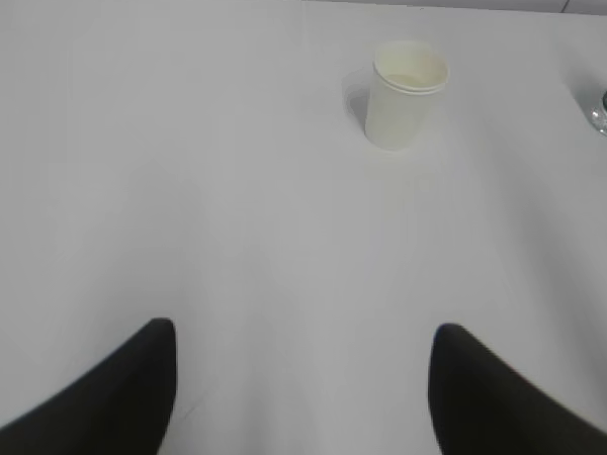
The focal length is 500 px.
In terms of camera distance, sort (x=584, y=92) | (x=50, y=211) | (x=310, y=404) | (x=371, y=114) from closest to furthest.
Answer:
1. (x=310, y=404)
2. (x=50, y=211)
3. (x=371, y=114)
4. (x=584, y=92)

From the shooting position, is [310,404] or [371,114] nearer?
[310,404]

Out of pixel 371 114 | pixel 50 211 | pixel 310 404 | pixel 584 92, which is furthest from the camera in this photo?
pixel 584 92

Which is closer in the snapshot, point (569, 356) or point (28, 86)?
point (569, 356)

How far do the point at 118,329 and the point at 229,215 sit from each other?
0.408 ft

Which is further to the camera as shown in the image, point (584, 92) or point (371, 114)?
point (584, 92)

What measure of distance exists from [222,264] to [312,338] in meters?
0.091

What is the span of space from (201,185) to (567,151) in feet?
1.216

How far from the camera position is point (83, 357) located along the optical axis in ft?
1.095

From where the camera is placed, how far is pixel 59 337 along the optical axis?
1.116 ft

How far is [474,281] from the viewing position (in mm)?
405

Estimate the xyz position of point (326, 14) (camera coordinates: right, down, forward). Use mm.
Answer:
(29, -272, 630)

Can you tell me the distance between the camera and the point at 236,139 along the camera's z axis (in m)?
0.476

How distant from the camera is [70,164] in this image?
0.433m

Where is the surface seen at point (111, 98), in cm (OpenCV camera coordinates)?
(-18.9, -12.8, 49.0)

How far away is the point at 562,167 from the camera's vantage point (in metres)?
0.500

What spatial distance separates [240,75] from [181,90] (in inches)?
2.65

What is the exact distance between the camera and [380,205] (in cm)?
44.3

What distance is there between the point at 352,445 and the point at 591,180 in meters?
0.356

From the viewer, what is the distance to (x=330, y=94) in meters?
0.532

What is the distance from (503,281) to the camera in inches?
16.08

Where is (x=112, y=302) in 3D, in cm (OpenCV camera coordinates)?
(-13.7, 5.4, 35.9)

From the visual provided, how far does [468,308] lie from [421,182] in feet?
0.430
